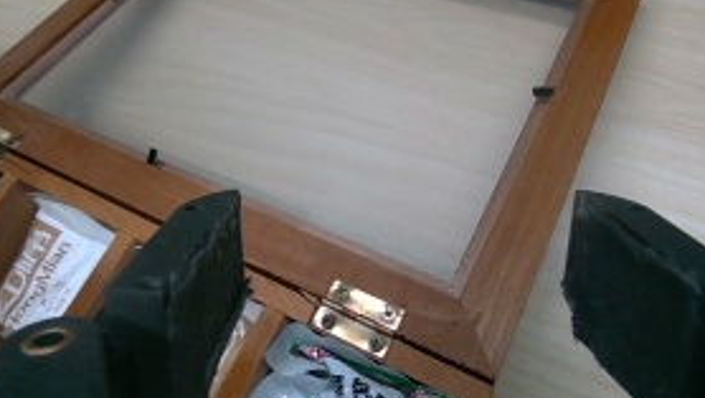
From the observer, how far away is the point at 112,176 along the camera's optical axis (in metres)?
0.208

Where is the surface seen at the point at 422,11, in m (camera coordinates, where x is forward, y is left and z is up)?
(0.274, -0.035, 0.094)

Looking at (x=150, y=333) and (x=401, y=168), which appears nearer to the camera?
(x=150, y=333)

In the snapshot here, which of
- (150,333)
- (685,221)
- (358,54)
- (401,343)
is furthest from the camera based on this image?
(358,54)

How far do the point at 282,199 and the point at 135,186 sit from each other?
0.212ft

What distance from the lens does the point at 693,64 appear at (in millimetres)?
232

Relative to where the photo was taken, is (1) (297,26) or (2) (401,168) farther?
(1) (297,26)

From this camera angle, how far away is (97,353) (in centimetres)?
6.2

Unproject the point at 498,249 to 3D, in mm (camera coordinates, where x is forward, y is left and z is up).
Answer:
(172, -46, -16)

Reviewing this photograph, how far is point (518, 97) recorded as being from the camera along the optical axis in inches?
9.55

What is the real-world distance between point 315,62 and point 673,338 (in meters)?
0.230

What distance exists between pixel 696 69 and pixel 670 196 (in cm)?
6.2

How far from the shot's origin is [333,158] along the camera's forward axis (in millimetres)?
249

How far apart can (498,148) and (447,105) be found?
0.031 m

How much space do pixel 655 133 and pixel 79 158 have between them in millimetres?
231

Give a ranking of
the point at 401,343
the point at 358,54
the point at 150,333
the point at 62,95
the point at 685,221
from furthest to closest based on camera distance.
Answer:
1. the point at 62,95
2. the point at 358,54
3. the point at 685,221
4. the point at 401,343
5. the point at 150,333

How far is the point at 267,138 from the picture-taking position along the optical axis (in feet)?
0.855

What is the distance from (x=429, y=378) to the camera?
0.152 meters

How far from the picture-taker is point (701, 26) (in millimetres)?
239

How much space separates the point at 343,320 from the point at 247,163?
0.380 feet

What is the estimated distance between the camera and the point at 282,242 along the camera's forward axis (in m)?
0.182

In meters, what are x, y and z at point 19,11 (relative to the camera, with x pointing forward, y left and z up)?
(0.340, 0.207, 0.117)
